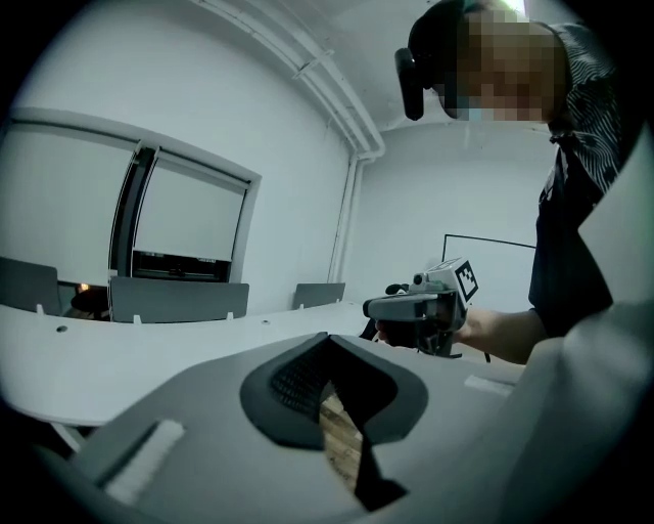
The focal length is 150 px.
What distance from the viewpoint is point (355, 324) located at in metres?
1.272

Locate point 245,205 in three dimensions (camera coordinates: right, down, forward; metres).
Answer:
(-0.635, -0.422, 1.089)

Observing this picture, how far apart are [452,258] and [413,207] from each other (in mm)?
803

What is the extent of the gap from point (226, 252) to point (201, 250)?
186 mm

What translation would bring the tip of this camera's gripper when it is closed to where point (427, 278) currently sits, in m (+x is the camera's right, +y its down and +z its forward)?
(0.172, -0.018, 0.136)

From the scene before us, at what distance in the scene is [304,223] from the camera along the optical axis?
1.433 metres

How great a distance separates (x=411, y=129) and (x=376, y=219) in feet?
5.266

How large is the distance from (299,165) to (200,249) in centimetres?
108.7

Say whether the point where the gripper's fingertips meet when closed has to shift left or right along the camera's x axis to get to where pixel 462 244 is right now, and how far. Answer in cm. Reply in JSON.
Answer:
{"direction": "right", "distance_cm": 129.3}

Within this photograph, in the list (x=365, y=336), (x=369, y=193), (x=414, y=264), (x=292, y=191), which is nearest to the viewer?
(x=365, y=336)

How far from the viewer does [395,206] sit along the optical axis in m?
1.830

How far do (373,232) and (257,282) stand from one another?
1520 millimetres

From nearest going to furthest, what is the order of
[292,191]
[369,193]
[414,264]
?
1. [292,191]
2. [414,264]
3. [369,193]

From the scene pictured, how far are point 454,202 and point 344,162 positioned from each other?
1.453m

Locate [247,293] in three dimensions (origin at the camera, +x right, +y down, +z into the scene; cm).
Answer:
(-54.3, 23.5, 97.7)

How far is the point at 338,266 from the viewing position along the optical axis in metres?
1.961

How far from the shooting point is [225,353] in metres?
0.585

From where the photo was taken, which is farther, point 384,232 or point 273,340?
point 384,232

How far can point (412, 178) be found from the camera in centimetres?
173.6

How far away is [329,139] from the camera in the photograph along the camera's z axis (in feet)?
5.044

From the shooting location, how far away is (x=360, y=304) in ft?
6.366

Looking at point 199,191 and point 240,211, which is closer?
point 199,191

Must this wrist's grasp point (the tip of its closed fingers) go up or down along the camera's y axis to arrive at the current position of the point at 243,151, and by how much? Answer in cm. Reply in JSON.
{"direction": "up", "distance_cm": 79.8}

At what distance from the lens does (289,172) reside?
120.8 cm

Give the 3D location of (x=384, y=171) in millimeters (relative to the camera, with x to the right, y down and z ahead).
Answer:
(824, -1250, 1950)

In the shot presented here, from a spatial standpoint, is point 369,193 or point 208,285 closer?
point 208,285

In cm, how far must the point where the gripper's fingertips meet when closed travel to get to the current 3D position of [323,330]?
108.3
